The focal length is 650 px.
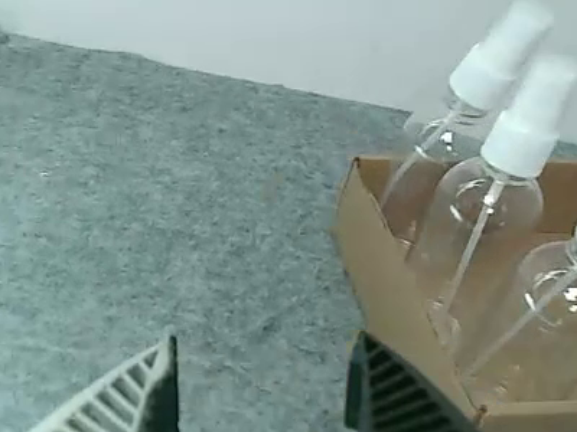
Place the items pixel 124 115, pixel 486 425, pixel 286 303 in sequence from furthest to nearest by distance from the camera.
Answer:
pixel 124 115
pixel 286 303
pixel 486 425

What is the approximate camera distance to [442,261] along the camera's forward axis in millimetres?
282

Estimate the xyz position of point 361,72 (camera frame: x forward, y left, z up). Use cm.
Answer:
(49.3, -5.4, 10.6)

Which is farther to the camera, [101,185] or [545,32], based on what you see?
[101,185]

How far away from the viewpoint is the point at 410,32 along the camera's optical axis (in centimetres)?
47.2

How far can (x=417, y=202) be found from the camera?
314 millimetres

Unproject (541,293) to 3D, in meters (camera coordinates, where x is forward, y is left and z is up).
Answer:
(0.226, -0.086, -0.026)

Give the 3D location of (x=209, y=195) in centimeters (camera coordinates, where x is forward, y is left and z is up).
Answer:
(37.8, 4.6, 1.2)

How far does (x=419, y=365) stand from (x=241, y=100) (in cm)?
26.5

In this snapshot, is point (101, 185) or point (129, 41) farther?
point (129, 41)

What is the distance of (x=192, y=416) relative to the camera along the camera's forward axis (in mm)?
260

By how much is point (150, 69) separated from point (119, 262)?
0.206 metres

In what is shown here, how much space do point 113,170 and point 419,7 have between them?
23.8cm

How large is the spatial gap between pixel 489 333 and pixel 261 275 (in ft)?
0.408

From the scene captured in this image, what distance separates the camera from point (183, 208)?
14.33 inches

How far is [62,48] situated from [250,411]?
0.332 m

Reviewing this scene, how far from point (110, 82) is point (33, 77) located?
51 millimetres

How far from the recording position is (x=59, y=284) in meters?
0.302

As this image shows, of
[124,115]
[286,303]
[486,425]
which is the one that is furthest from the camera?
[124,115]

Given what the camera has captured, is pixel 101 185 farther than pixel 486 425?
Yes

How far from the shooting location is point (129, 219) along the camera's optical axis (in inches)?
13.69

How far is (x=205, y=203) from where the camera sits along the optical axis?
0.371 metres

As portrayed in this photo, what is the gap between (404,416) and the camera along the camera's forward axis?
0.341 ft
